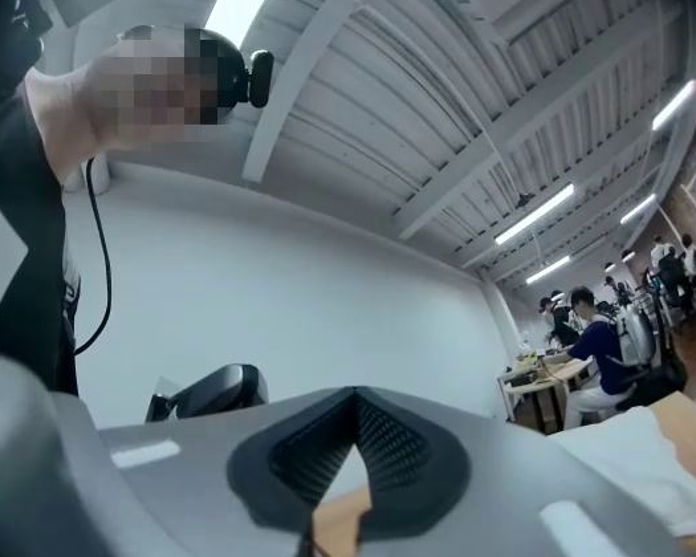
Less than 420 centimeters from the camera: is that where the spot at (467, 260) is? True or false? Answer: True
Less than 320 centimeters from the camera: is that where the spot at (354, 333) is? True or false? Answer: True
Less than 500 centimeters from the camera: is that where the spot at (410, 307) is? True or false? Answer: True
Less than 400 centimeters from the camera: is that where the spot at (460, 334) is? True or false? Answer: True
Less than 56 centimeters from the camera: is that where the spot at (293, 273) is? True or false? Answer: False
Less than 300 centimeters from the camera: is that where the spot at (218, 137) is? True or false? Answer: True
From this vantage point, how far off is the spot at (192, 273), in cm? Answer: 99
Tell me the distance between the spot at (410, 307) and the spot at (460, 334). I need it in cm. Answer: 102
